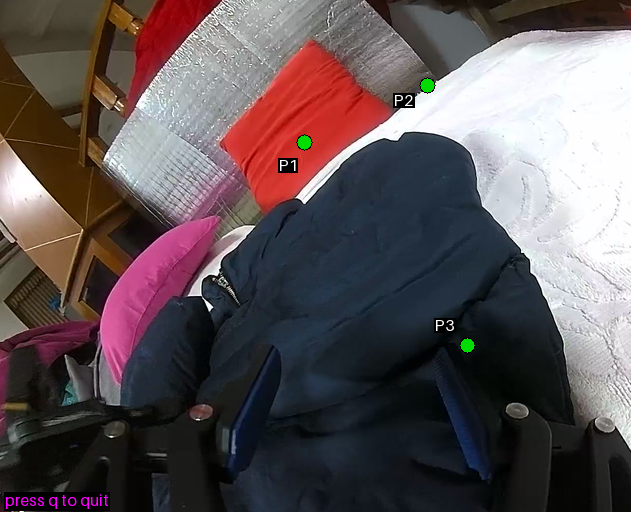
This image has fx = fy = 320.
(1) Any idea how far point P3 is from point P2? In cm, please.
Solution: 95.8 cm.
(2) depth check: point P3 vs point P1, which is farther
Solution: Point P1.
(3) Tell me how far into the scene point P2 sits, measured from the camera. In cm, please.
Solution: 84.0 cm.
